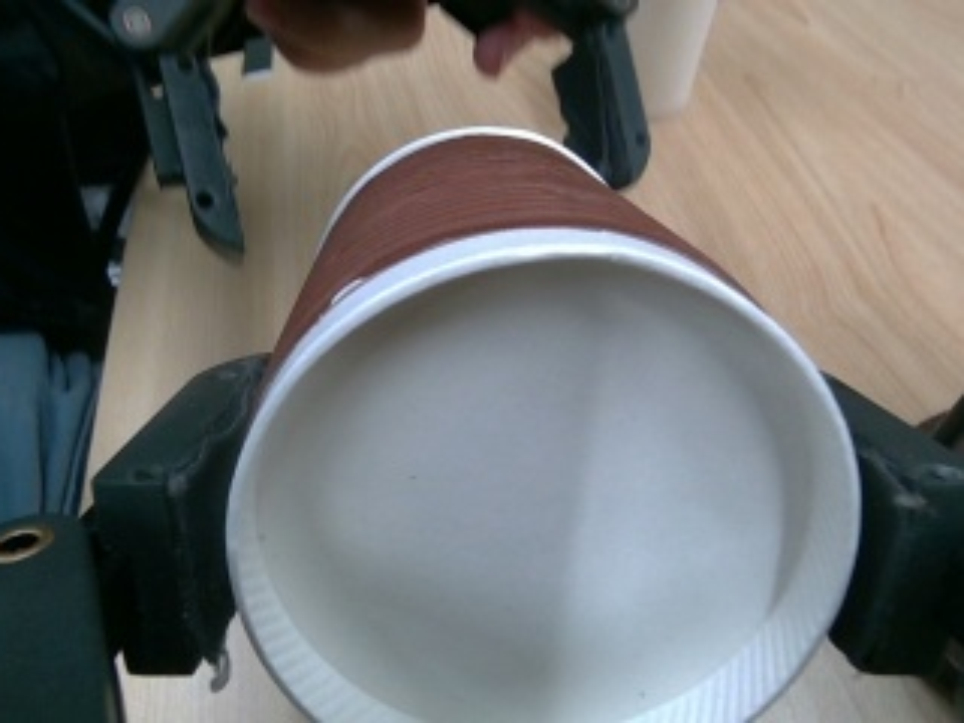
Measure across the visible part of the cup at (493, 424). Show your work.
Real span ≈ 5.8 cm
Edge pixels: (251, 424), (845, 424)
Span in pixels = 845 - 251 = 594 px
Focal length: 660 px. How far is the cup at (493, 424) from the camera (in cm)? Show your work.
Depth = focal length × real span / span in pixels = 660 × 5.8 / 594 = 6.4 cm
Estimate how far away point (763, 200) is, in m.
0.30
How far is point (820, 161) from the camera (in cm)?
31.0
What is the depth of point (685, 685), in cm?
7.6
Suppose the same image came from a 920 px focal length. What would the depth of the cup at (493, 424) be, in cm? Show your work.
Depth = focal length × real span / span in pixels = 920 × 5.8 / 594 = 9.0 cm
